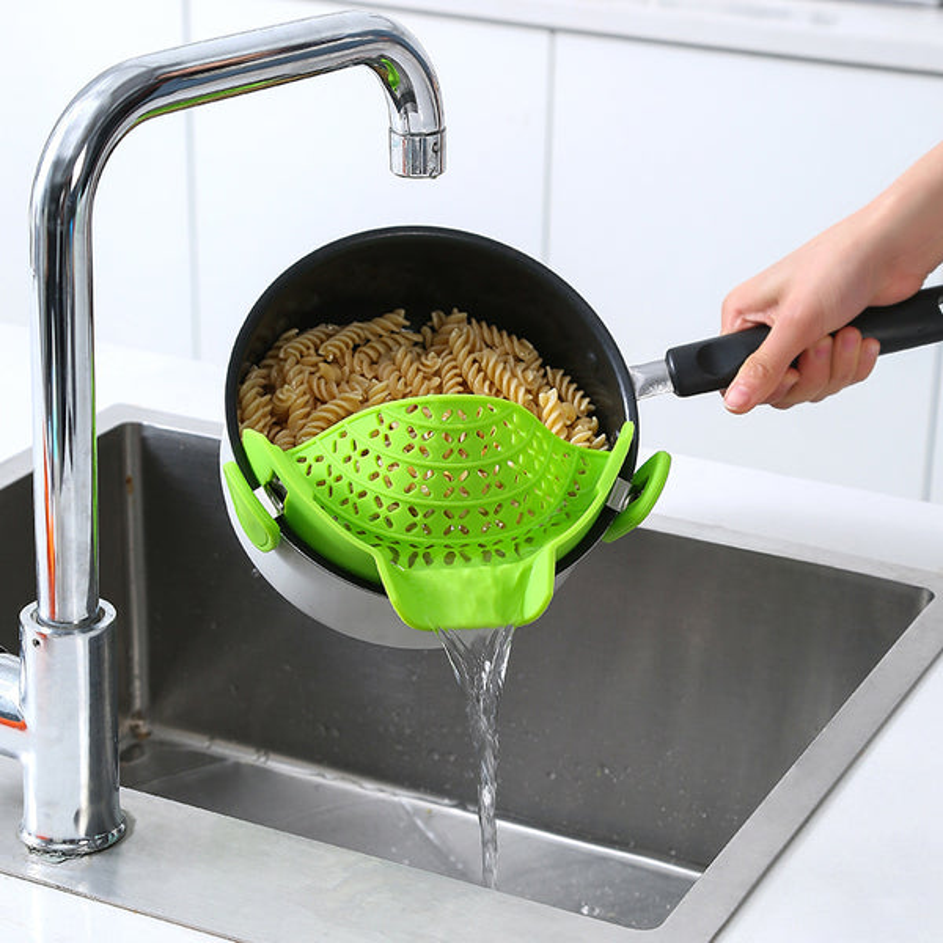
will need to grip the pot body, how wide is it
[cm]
20.2 cm
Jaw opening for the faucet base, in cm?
3.8 cm
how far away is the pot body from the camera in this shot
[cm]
131.9 cm
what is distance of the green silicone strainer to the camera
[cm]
114.8 cm
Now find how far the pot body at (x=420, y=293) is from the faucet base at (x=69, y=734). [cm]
35.3 cm
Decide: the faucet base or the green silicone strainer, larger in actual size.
the green silicone strainer
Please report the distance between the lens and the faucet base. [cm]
106.4 cm
